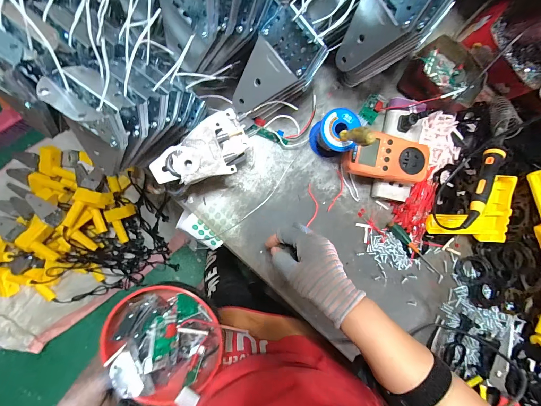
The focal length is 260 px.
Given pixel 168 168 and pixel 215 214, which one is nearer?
pixel 168 168

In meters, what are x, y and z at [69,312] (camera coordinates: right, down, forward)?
(-0.823, 0.448, 1.078)

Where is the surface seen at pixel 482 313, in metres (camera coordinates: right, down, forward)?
(0.384, 0.201, 0.477)

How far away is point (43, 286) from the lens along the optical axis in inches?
41.28

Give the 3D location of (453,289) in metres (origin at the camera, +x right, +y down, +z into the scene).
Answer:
(0.335, 0.158, 0.481)

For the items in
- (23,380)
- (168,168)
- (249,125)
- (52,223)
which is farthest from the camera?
(23,380)

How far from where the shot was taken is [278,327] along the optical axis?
598 millimetres

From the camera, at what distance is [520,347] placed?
49.4cm

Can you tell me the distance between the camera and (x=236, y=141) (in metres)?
0.36

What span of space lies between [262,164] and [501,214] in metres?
0.42

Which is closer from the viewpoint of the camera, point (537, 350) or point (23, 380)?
point (537, 350)

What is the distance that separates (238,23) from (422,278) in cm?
49.1

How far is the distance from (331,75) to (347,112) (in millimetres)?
101

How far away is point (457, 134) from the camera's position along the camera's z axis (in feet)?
1.50

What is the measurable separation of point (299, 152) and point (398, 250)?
9.58 inches

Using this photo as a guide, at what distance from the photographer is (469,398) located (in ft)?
0.85

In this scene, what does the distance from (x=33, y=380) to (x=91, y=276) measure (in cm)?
49.8

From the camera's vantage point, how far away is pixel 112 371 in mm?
350

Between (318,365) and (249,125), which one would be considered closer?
(249,125)

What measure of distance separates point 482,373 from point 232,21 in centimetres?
67.0

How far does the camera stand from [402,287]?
18.53 inches

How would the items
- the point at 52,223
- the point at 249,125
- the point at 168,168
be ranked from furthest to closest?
1. the point at 52,223
2. the point at 249,125
3. the point at 168,168

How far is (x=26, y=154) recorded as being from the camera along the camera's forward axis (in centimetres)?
105.1
